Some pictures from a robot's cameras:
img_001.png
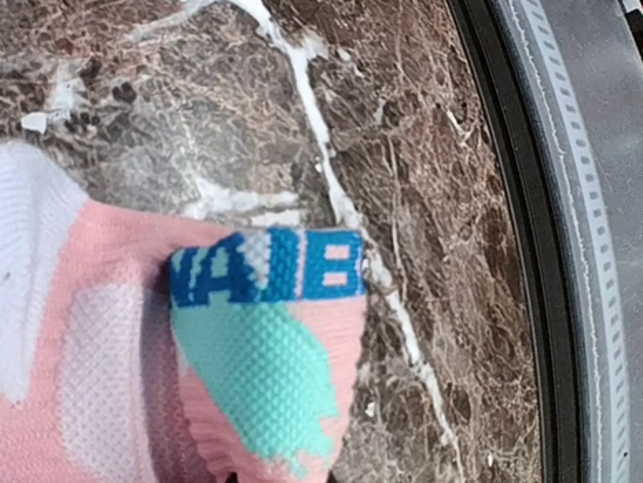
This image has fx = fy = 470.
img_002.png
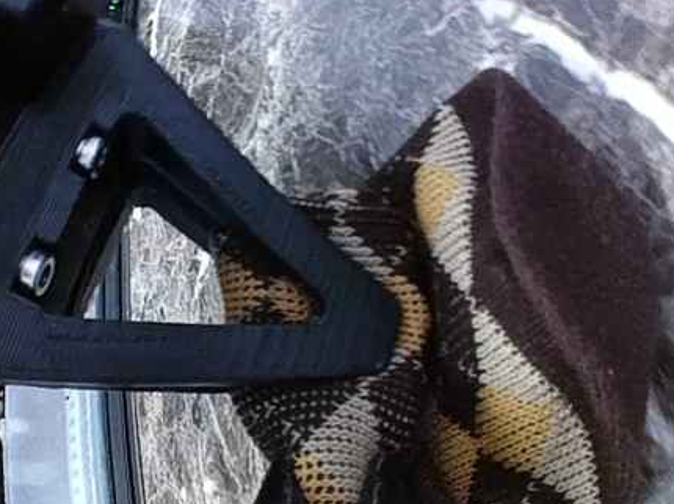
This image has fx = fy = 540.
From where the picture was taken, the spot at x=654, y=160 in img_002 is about 7.6cm away.
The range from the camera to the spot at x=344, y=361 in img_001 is 8.0cm.
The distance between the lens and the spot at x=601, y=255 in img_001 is 25.0cm.
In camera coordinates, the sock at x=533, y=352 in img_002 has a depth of 7.6cm.
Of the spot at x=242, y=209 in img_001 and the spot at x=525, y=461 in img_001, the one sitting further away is the spot at x=525, y=461 in img_001.
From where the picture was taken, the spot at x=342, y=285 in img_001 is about 8.1cm away.
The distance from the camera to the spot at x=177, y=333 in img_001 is 8.2cm.
